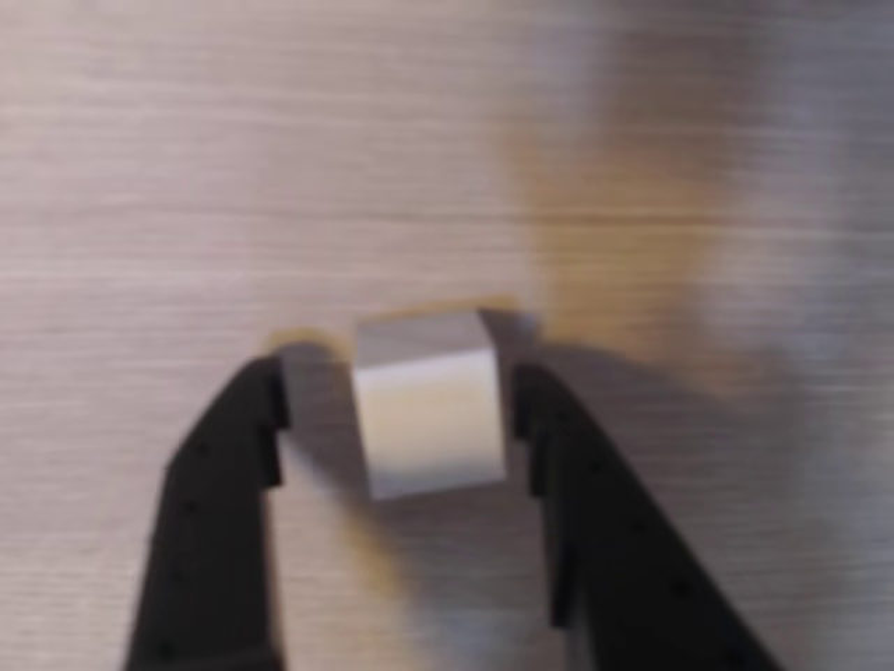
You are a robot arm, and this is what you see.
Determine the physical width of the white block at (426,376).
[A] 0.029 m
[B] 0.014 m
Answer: A
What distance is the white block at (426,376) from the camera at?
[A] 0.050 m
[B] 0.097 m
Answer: B
